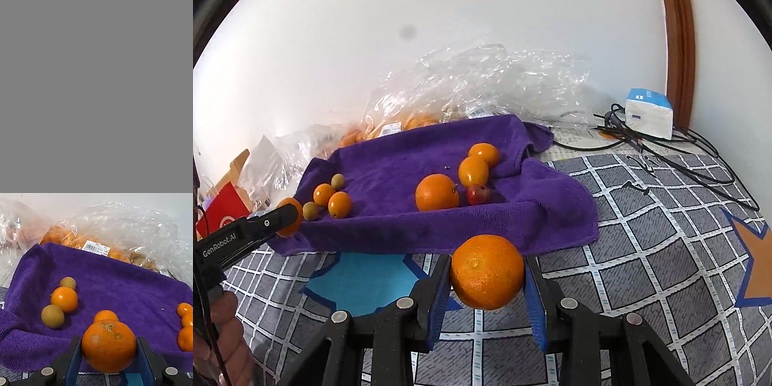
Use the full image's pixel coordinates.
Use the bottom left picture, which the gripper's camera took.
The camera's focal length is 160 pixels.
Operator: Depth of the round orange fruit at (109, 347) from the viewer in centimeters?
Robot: 10.2
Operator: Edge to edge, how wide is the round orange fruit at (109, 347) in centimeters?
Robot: 3.9
